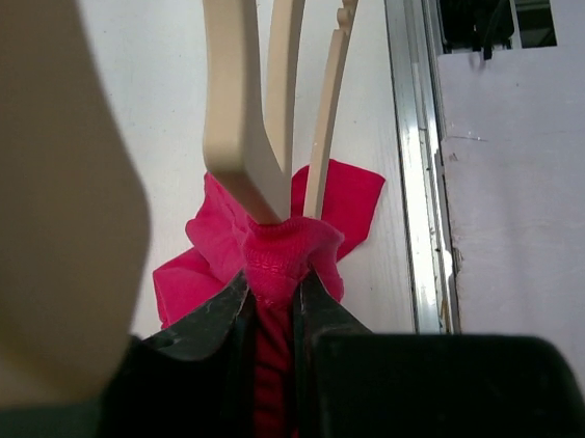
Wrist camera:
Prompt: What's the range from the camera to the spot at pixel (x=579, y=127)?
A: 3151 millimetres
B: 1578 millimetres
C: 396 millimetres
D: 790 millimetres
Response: C: 396 millimetres

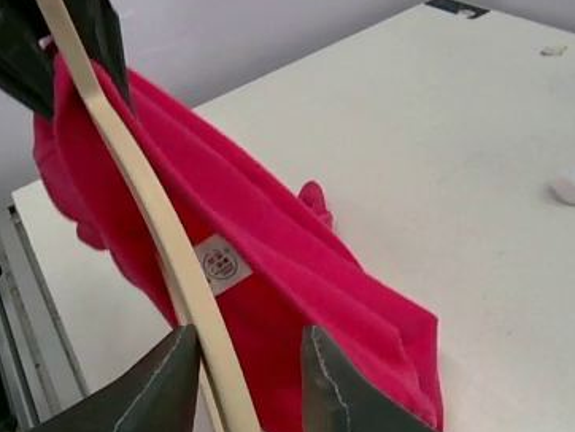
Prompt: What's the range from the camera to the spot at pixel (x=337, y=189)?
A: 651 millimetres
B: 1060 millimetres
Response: A: 651 millimetres

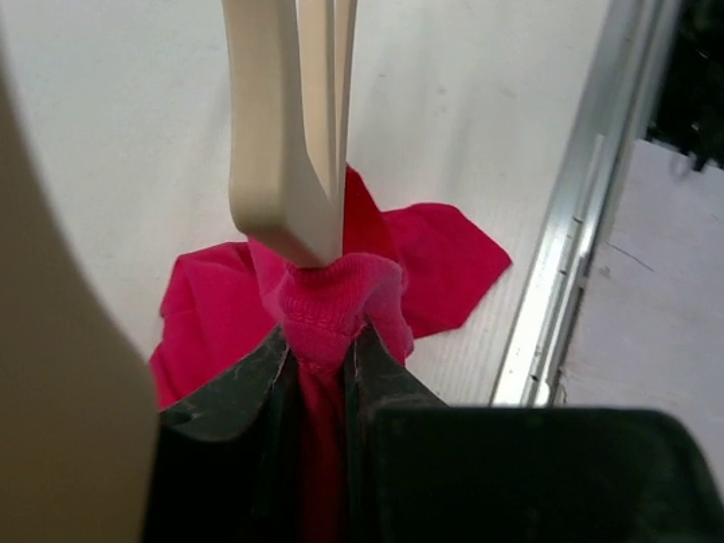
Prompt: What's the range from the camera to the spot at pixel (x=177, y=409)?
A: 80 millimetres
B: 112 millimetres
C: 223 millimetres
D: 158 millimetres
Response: A: 80 millimetres

